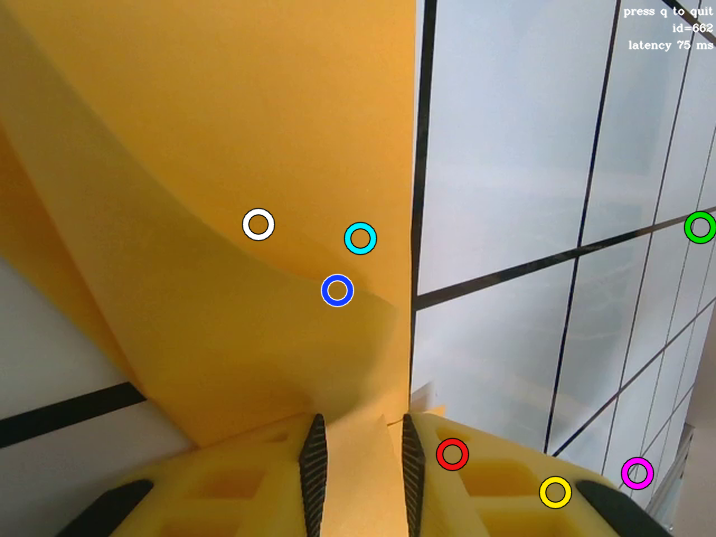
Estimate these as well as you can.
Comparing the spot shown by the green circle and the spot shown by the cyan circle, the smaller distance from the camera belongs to the spot shown by the cyan circle.
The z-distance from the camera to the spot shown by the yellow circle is 6.0 cm.
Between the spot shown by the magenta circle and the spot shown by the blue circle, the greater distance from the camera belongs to the spot shown by the magenta circle.
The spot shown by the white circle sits 7.4 cm from the camera.
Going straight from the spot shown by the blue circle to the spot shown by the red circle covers 3.7 cm.
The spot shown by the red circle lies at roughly 7.1 cm from the camera.
